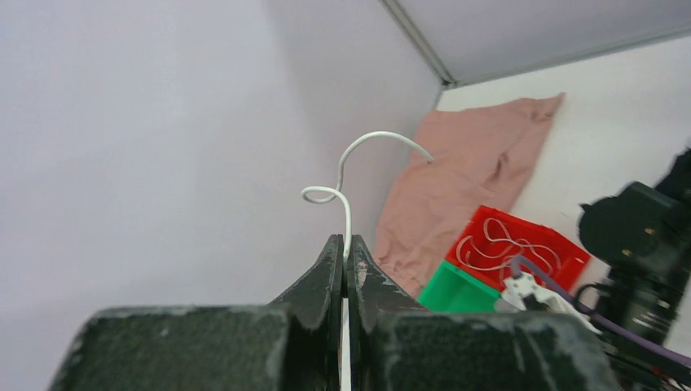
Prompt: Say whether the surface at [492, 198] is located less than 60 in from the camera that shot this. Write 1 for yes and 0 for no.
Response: 1

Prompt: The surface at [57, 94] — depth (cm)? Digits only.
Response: 50.6

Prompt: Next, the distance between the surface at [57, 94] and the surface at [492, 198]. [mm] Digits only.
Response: 744

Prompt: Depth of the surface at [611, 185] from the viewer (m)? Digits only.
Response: 0.573

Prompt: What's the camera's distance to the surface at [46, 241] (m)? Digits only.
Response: 0.500

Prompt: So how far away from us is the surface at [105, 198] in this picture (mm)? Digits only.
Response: 543

